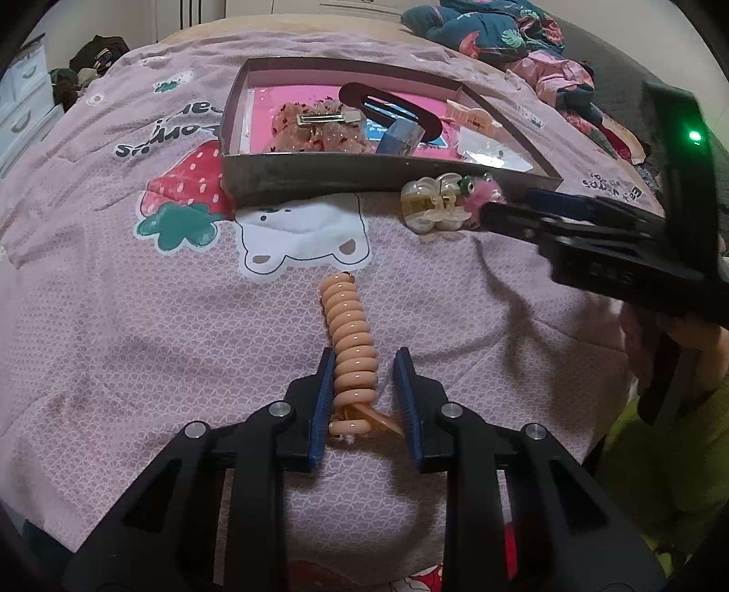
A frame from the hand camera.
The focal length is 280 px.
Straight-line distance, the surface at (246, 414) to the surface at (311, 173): 13.2 cm.
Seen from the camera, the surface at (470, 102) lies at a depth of 31.7 cm.
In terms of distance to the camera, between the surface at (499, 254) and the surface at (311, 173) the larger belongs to the surface at (499, 254).
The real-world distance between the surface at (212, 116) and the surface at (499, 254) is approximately 27.3 cm.
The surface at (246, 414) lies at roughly 9.8 cm from the camera.
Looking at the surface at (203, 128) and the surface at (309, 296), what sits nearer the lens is the surface at (309, 296).
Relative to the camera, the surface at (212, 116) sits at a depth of 19.5 cm.
